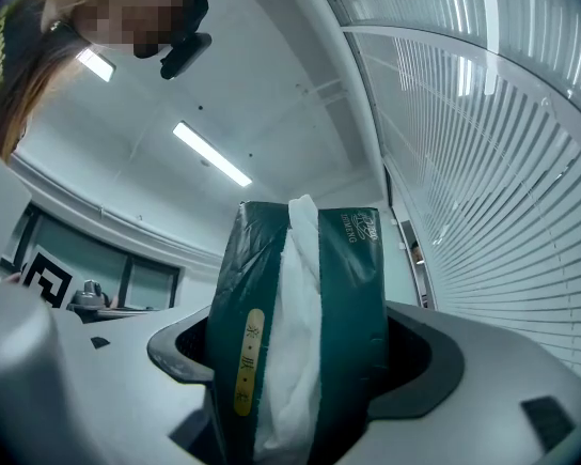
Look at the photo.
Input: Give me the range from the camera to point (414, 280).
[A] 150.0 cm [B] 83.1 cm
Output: [A]
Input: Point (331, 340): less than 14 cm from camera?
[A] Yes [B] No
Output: [A]
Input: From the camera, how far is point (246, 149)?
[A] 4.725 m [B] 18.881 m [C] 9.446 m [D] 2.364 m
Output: [D]
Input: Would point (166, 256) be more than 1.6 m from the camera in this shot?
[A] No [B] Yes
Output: [B]
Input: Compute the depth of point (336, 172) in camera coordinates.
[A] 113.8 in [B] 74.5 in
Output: [A]
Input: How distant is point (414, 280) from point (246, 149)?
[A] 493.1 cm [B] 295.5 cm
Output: [B]
